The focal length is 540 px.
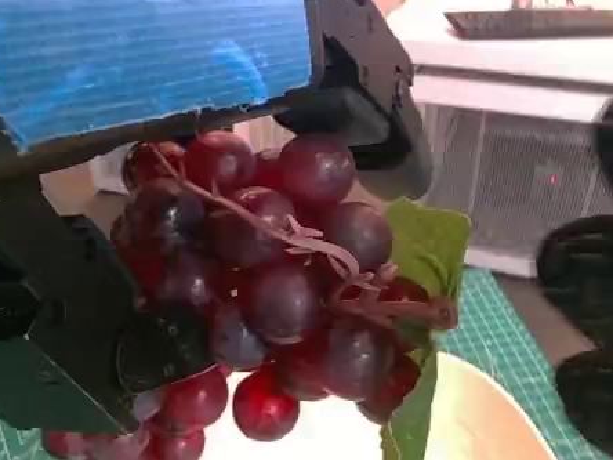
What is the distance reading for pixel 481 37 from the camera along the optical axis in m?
1.14

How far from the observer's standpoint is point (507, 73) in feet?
3.67

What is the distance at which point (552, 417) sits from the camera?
365mm

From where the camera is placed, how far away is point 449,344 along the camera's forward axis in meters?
0.43

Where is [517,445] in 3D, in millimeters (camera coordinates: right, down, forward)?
(117, 119, 304)

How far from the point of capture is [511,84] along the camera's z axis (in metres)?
1.11

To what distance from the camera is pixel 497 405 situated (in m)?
0.32

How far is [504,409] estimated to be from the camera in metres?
0.31

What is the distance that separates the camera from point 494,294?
1.566 ft

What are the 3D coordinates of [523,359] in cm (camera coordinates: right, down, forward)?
(16.4, 9.8, 41.1)

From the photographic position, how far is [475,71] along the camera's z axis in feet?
3.76
